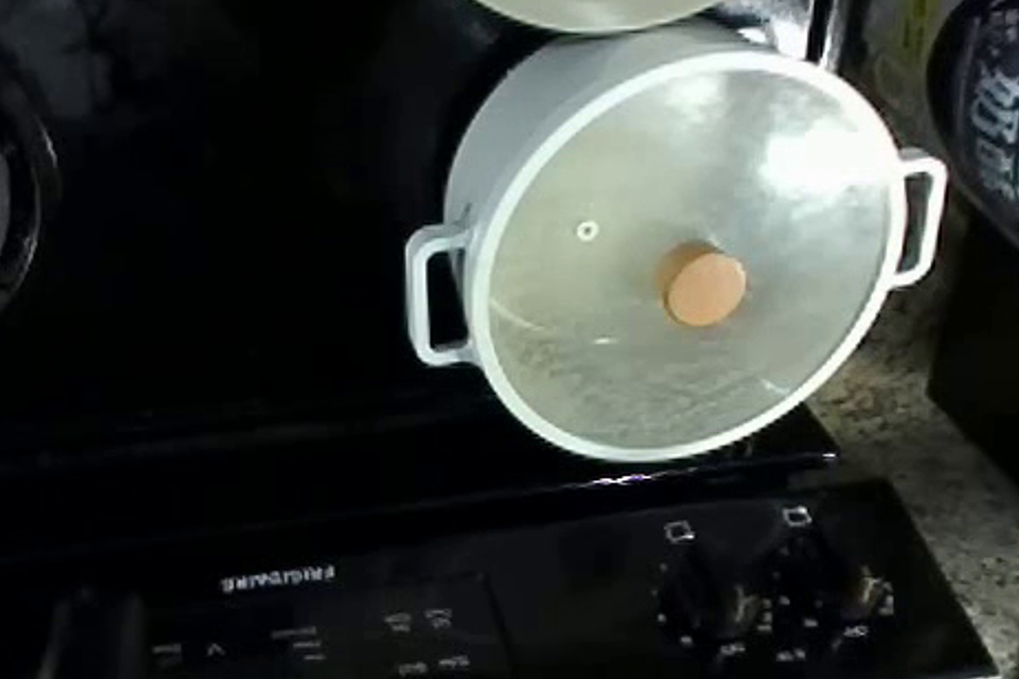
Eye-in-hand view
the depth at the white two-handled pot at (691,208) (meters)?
It's roughly 0.863 meters from the lens.

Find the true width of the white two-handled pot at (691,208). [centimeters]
Around 24.1 centimeters, I'd say.

